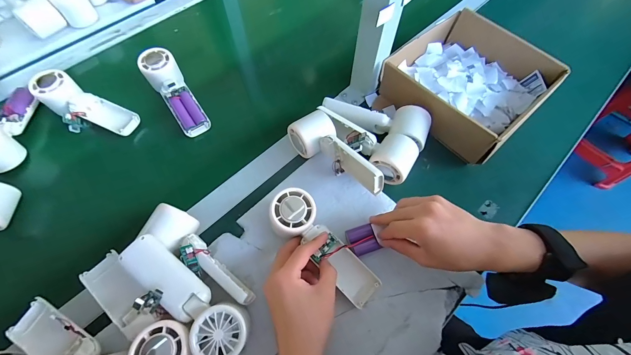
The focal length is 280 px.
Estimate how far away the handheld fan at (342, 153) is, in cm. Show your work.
Endpoints: (288, 126), (383, 176)
Real span: about 15.1 cm
Apparent span = sqrt((383 - 288)^2 + (176 - 126)^2) = 107 px
Distance from the camera = focal length * real span / apparent span = 280 * 15.1 / 107 = 39.5 cm
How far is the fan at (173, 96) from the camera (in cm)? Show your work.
Endpoints: (146, 49), (202, 134)
Real span: about 17.2 cm
Apparent span = sqrt((202 - 146)^2 + (134 - 49)^2) = 102 px
Distance from the camera = focal length * real span / apparent span = 280 * 17.2 / 102 = 47.2 cm
